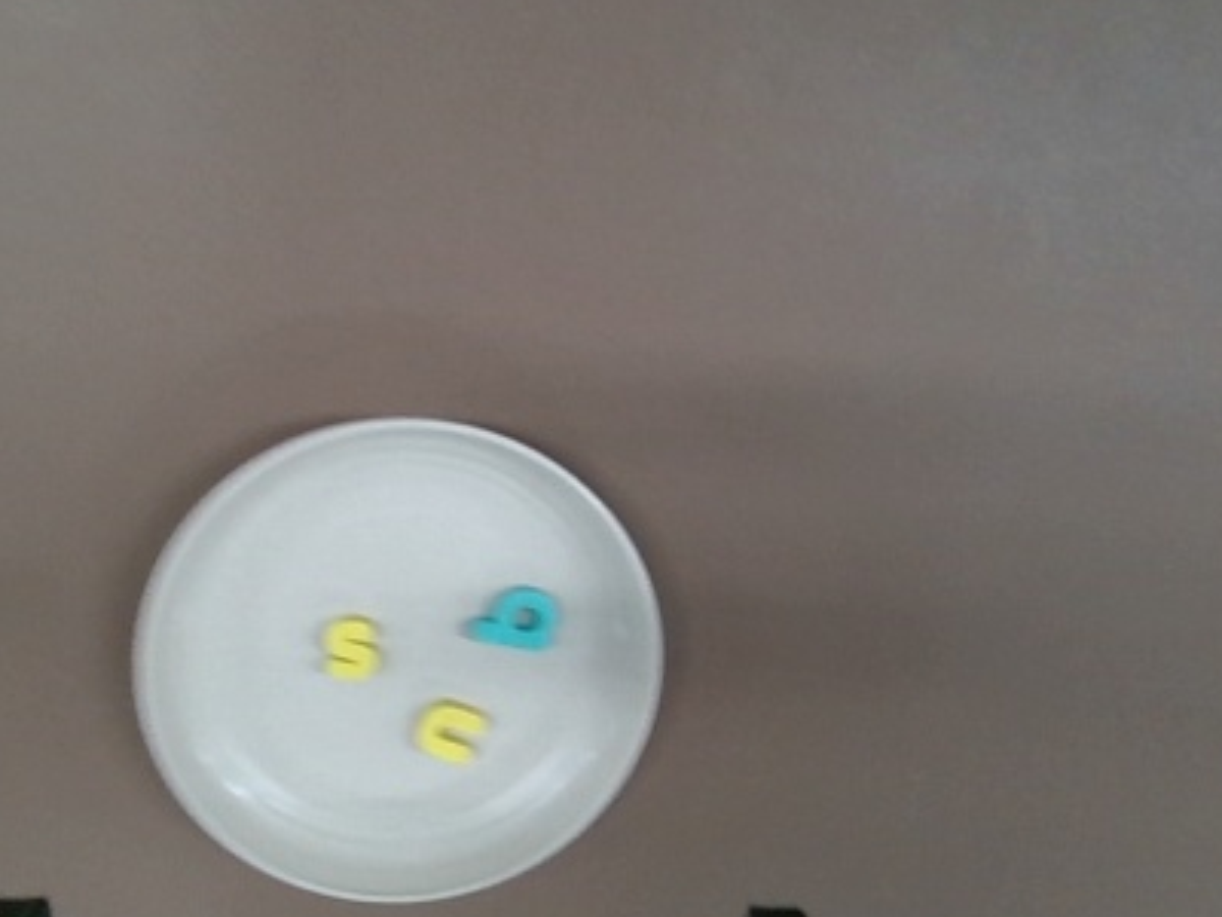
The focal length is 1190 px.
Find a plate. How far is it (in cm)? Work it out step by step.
Location: (401, 628)
Edge pixels: (132, 660), (661, 660)
Apparent size = 661 - 132 = 529 px
True size ≈ 20.1 cm
Depth = focal length * true size / apparent size = 1190 * 20.1 / 529 = 45.2 cm
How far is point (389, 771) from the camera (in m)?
0.48
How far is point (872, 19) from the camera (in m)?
0.43
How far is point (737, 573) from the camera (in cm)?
47.9
